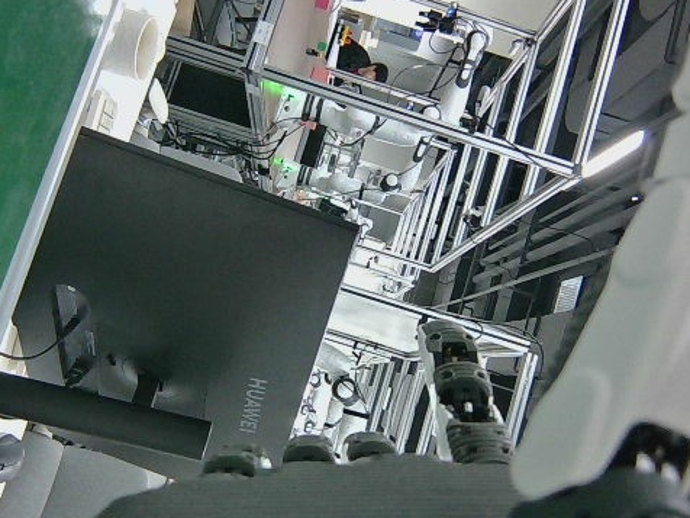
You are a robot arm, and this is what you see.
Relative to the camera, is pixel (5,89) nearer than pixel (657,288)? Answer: no
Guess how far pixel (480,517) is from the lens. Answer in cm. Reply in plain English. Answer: I'd say 10.2 centimeters.
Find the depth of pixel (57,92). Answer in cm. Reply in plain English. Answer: 24.3 centimeters or so.
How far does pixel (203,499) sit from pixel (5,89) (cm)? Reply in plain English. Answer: Best guess: 15.8 centimeters.
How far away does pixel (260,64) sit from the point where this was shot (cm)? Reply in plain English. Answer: Depth: 227.1 centimeters.
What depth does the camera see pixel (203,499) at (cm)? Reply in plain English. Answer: Pixel (203,499) sits about 10.5 centimeters away.
